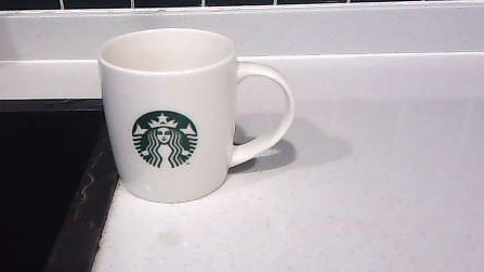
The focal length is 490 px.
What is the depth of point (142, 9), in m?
0.54
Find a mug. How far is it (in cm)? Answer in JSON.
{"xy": [168, 80], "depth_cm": 27.1}
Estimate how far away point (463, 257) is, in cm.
26.3
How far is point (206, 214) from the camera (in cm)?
30.3
